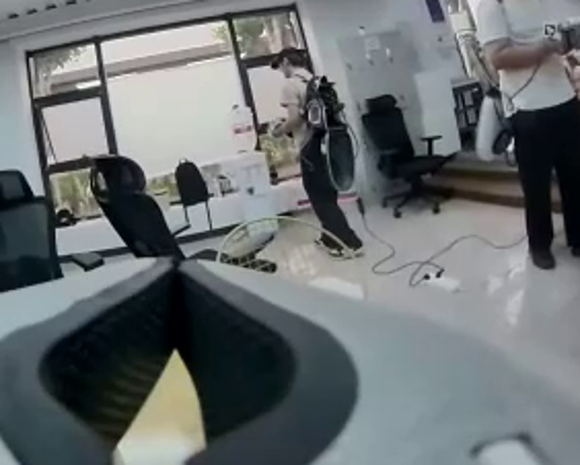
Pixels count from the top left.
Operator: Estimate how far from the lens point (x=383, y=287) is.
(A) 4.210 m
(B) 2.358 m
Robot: B
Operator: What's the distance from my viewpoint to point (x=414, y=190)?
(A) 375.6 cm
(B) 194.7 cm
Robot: A
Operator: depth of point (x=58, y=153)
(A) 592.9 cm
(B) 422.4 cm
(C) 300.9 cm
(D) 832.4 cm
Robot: C
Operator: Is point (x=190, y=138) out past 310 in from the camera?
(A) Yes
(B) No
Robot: B
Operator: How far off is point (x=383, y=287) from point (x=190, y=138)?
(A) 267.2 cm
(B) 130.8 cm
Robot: A
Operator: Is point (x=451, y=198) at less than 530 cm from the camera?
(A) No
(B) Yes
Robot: B
